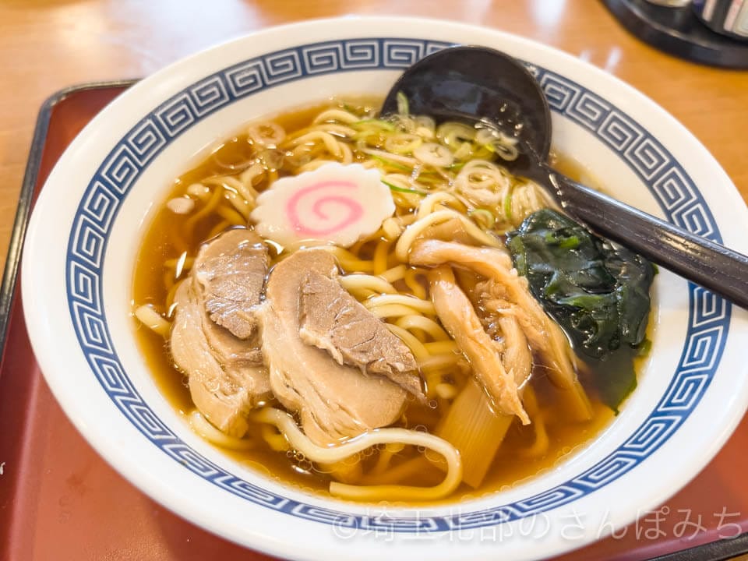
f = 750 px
How far does the camera sit from the chashu pork slice at pixel (314,368)? Answer: Estimated at 0.222 metres.
how much further is the spot at pixel (400,128) than the spot at pixel (181,394) from the cam Answer: 0.080 metres behind.
Can you tell how far the yellow noodle at pixel (364,445) is from the camera? Answer: It's roughly 0.217 metres from the lens.
